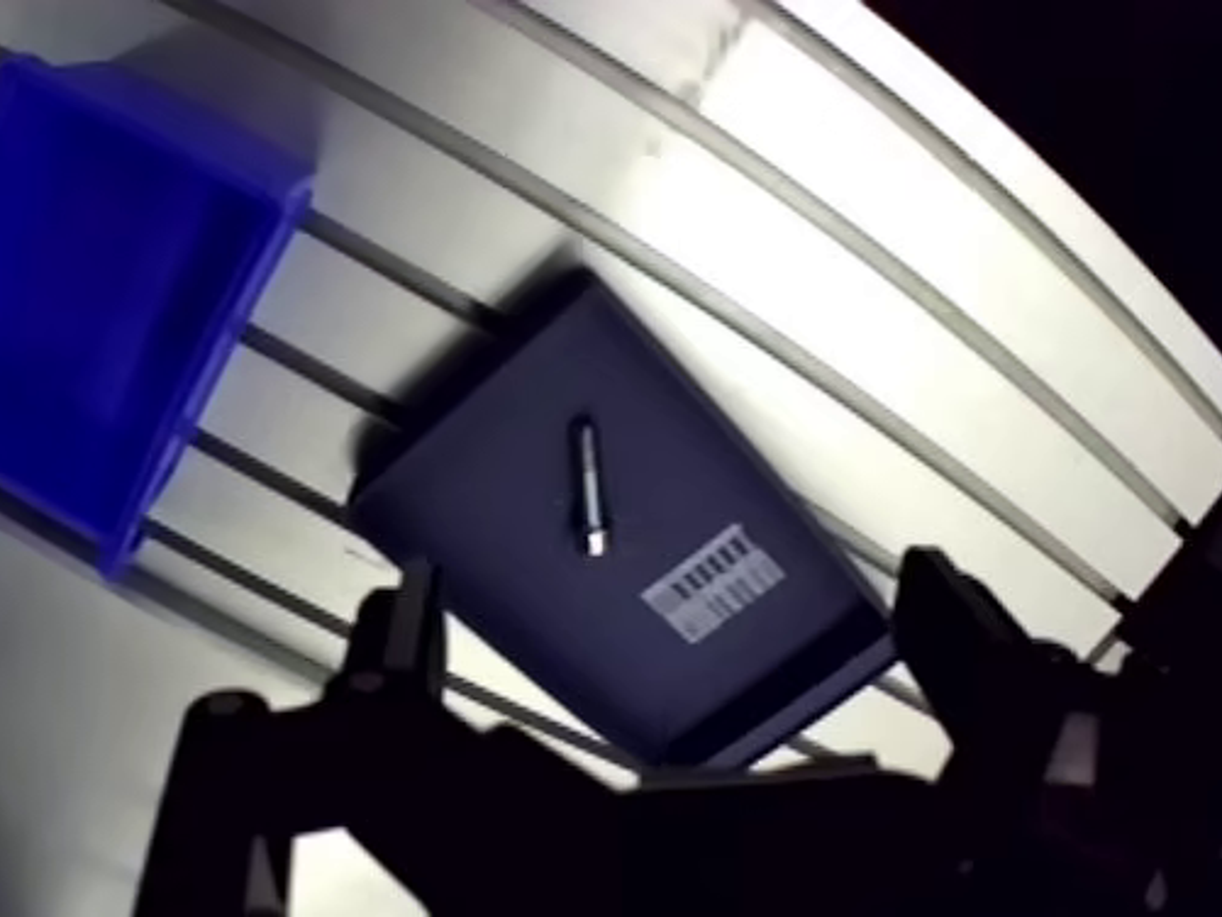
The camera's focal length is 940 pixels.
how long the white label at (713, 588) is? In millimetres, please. Looks like 50 millimetres.
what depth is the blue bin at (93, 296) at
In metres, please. About 0.331 metres from the camera.
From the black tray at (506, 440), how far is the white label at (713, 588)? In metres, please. I'd say 0.108 metres.
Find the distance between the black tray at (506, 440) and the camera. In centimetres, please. It's about 35.1 centimetres away.
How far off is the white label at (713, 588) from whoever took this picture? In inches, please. I'd estimate 14.9 inches.
